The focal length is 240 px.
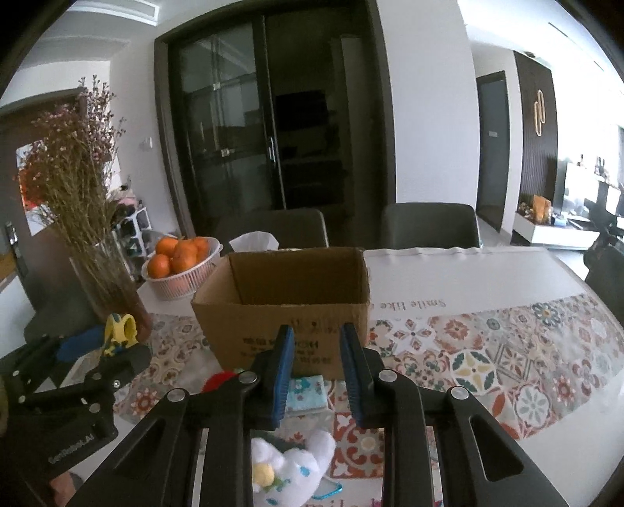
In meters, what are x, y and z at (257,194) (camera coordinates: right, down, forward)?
(-0.399, -0.516, 1.585)

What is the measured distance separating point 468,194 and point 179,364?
172.6cm

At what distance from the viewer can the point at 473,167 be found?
1.219 m

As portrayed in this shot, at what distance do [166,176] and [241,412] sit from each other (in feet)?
6.187

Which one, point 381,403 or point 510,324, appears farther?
point 510,324

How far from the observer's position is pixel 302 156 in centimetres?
150.7

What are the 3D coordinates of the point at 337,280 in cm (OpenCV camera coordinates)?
(3.7, 2.0, 40.8)

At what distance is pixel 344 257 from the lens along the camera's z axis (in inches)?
15.23

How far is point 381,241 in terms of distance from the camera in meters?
0.731

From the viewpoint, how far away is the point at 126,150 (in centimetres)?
131.1

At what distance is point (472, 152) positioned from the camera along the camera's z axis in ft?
3.837

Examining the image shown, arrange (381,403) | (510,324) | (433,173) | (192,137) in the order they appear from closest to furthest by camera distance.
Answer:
(381,403)
(510,324)
(433,173)
(192,137)

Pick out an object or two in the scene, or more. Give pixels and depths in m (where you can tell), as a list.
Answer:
- patterned runner (507, 363): 0.295 m
- box (285, 304)
- white plush (289, 464): 0.177 m
- light blue patterned pack (308, 394): 0.295 m

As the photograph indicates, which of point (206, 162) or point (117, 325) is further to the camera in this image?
point (206, 162)

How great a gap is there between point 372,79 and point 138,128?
5.703 ft

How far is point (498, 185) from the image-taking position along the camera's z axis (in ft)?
7.115

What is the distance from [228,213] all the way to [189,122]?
30.73 inches

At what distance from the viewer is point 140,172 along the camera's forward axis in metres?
1.414
